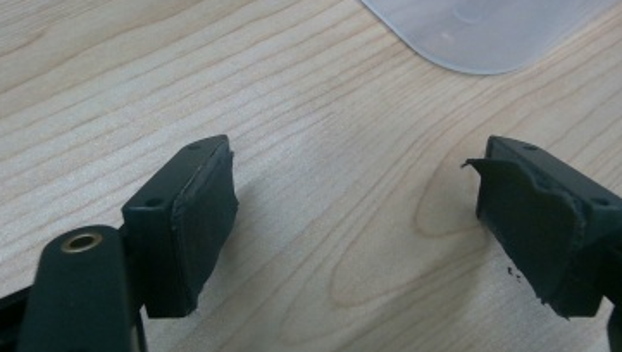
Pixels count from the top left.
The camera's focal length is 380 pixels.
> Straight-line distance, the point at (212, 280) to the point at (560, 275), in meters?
around 0.080 m
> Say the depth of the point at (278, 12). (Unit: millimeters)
around 135 mm
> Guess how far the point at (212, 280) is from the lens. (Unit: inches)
around 3.9 in
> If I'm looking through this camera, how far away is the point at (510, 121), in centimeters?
around 11.6 cm
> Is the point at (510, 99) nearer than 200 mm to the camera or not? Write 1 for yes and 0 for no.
1
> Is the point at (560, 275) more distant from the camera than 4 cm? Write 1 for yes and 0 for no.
1
